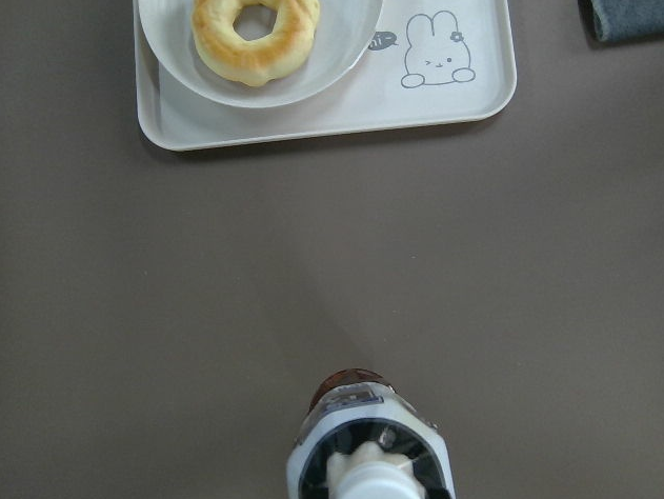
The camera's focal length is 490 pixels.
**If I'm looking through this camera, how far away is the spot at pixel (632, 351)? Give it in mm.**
369

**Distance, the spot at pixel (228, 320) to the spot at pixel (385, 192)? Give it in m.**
0.164

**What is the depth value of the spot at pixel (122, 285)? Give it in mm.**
402

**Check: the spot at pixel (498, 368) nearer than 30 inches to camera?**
yes

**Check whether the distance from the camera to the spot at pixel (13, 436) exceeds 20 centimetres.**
yes

